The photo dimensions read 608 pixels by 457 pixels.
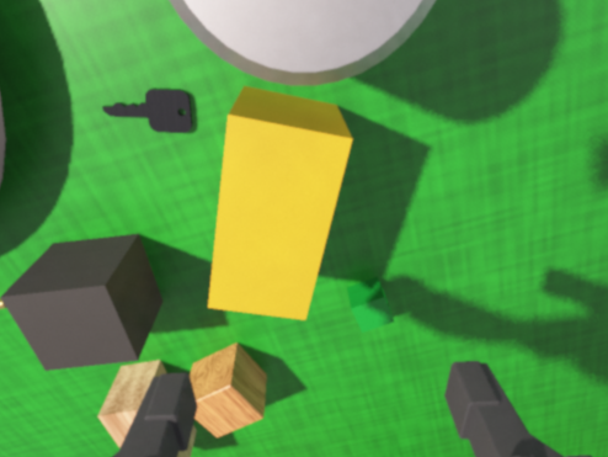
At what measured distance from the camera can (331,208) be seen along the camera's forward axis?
17.7 centimetres

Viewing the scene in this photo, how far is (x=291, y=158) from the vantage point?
0.543 feet

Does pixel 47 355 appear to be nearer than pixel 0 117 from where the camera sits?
No

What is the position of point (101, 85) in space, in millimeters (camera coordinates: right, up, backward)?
(-102, 72, -210)

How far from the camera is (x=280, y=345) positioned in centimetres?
29.9

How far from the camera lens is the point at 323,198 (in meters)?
0.17

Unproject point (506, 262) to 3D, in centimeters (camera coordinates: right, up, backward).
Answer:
(13.6, -2.3, -27.0)

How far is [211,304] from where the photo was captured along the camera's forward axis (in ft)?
0.66

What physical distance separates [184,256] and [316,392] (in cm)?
15.8

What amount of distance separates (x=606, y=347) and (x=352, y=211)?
9.48 inches

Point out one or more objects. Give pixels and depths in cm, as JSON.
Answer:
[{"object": "cube", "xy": [369, 304], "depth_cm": 25.5}, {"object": "key", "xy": [159, 110], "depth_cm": 21.3}, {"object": "block", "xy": [276, 201], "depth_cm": 17.4}]

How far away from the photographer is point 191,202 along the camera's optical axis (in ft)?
0.79

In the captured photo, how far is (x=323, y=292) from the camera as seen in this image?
277mm

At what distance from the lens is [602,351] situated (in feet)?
1.03

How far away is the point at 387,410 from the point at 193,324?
18.0 cm

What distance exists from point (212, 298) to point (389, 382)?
7.51 inches
